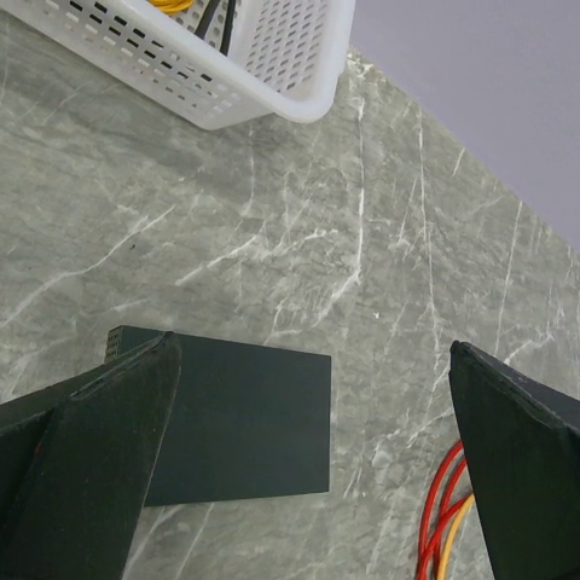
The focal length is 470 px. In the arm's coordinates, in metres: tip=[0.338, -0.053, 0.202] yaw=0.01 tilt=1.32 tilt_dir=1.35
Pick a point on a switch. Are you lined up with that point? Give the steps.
Switch: at (243, 423)
Going straight down, the gripper lands at: (114, 401)
Offset right in the image ≈ 0.075 m
Offset up in the image ≈ -0.009 m
Image right, in the arm's axes = (cos(yaw), sin(yaw)) = (cos(0.01), sin(0.01)) = (1.000, 0.010)
Image up, in the arm's axes = (-sin(yaw), cos(yaw)) = (-0.010, 1.000)
Move = offset right * image right + offset up * image up = 0.075 * (1.000, 0.010) + (-0.009) * (-0.010, 1.000) = (0.075, -0.008) m
Target = tip + move = (0.338, -0.053) + (0.075, -0.008) = (0.413, -0.061) m
Length of the move = sqrt(0.075^2 + (-0.008)^2) = 0.075 m
Lined up (within 0.02 m)? 0.075 >= 0.02, so no
